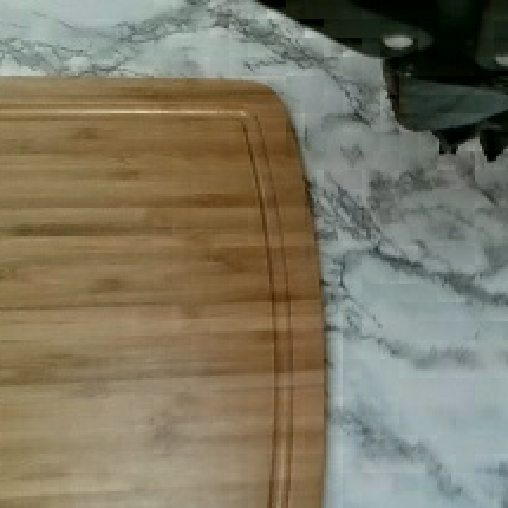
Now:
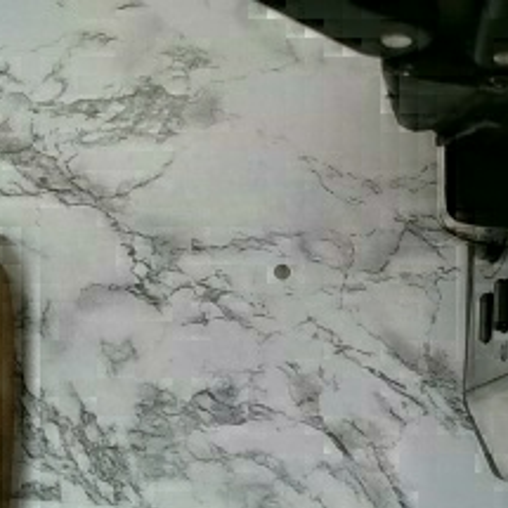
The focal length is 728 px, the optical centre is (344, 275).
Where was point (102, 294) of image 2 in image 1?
[335, 120]
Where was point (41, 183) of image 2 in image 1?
[284, 54]
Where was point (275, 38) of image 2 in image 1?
out of view
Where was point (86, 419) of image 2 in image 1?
[342, 193]
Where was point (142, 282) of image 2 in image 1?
[357, 111]
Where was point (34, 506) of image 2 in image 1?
[323, 244]
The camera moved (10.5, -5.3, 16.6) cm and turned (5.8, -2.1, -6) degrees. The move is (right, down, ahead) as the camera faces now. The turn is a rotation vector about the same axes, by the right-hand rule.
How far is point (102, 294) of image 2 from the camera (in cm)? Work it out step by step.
In image 1: (335, 120)
Lens distortion: small
Without the rotation = (335, 120) rotated by (-5.8, 2.1, 6) degrees = (374, 197)
Disparity in x = 374 - 102 = 272 px
Pixels from centre = 374 - 344 = 30 px
Depth = (focal length * move right - pixels from centre * move ahead) / disparity = (728 * 10.5 - 30 * 16.6) / 272 = (7644 - 498) / 272 = 7146 / 272 = 26.3 cm
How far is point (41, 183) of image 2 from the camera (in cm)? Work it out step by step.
In image 1: (284, 54)
Lens distortion: small
Without the rotation = (284, 54) rotated by (-5.8, 2.1, 6) degrees = (331, 129)
Disparity in x = 331 - 41 = 290 px
Pixels from centre = 331 - 344 = -13 px
Depth = (focal length * move right - pixels from centre * move ahead) / disparity = (728 * 10.5 - (-13) * 16.6) / 290 = (7644 - (-215.8)) / 290 = 7859.8 / 290 = 27.1 cm
